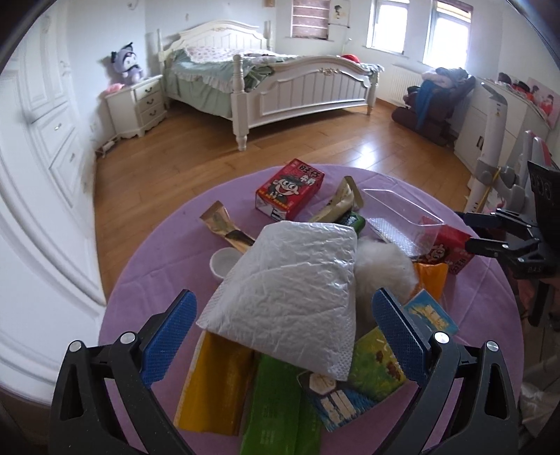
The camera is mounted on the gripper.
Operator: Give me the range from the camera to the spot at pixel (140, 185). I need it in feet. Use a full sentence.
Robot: Seen from the camera, the spot at pixel (140, 185) lies at a depth of 4.0 ft.
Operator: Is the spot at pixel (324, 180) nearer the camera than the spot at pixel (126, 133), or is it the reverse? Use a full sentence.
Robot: In the comparison between the spot at pixel (324, 180) and the spot at pixel (126, 133), the closer to the camera is the spot at pixel (324, 180).
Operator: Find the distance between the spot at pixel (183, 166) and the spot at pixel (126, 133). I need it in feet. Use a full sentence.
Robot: The vector from the spot at pixel (183, 166) to the spot at pixel (126, 133) has a length of 4.1 ft.
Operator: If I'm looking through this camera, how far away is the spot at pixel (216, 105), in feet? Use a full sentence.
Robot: The distance between the lens and the spot at pixel (216, 105) is 4.7 ft.
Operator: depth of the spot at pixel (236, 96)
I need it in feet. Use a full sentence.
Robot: In camera coordinates, the spot at pixel (236, 96) has a depth of 3.8 ft.
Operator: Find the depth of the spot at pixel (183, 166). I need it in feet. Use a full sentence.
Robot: The estimated depth of the spot at pixel (183, 166) from the camera is 4.4 ft.
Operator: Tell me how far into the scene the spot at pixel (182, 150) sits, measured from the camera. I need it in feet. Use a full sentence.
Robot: The image puts the spot at pixel (182, 150) at a depth of 4.9 ft.
